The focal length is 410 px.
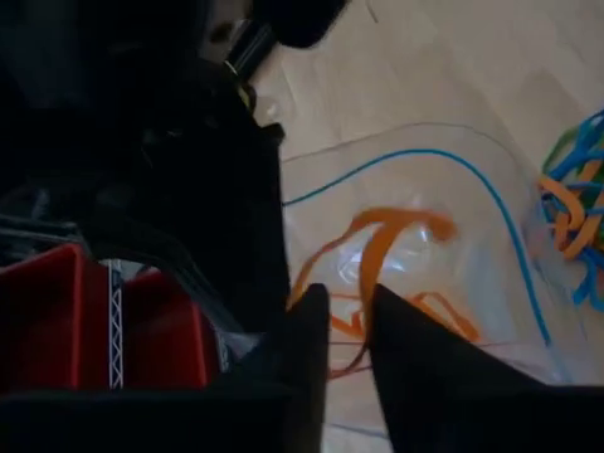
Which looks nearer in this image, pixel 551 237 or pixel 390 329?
pixel 390 329

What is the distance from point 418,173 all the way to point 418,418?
298 millimetres

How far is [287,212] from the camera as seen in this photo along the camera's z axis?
463 millimetres

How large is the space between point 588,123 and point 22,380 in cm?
127.6

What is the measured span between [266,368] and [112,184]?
0.259 feet

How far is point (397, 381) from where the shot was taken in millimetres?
78

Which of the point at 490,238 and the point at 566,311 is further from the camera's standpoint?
the point at 490,238

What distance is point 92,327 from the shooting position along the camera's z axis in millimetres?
1039

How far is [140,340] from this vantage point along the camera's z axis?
4.175 ft

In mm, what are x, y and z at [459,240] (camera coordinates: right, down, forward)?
(120, 11, 303)

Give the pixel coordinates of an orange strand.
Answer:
(373, 264)

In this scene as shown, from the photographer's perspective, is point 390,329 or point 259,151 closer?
point 390,329

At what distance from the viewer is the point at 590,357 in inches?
9.08

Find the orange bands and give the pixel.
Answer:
(394, 233)

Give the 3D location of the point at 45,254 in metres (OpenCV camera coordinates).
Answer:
(-0.692, 0.077, 1.115)

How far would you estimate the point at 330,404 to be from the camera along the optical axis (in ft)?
1.20

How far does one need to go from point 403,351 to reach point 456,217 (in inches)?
10.20

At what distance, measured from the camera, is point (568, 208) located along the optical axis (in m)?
0.23

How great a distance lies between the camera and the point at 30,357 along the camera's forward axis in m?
1.08
